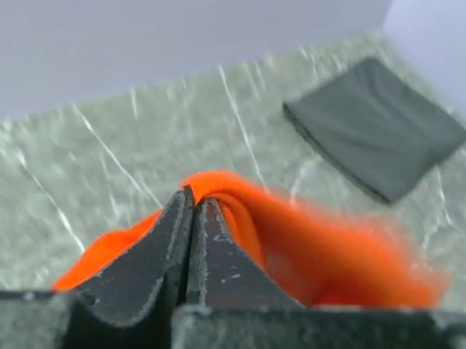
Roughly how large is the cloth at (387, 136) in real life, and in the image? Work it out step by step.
Physical size ≈ 20.8 cm
Edge pixels: (330, 79), (424, 173)
Size in pixels = √((424 − 330)² + (173 − 79)²) = 133 px
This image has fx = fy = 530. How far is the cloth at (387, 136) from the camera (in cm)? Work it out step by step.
Depth = focal length × physical size ÷ size in pixels = 530 × 20.8 ÷ 133 = 82.9 cm
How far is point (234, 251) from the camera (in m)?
0.10
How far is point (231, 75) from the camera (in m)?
0.83
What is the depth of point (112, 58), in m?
0.72
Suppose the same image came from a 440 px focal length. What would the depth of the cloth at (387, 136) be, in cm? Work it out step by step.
Depth = focal length × physical size ÷ size in pixels = 440 × 20.8 ÷ 133 = 68.8 cm
